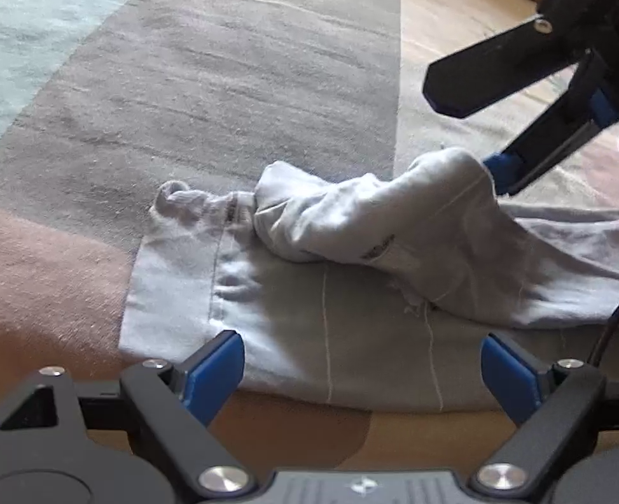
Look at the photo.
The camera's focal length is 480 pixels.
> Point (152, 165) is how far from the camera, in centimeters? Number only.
24.9
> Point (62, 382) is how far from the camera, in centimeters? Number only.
9.1
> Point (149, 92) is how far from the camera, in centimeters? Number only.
27.9
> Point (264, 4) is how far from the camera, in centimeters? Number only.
37.1
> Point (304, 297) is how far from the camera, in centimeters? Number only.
22.1
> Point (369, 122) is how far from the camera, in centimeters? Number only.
30.7
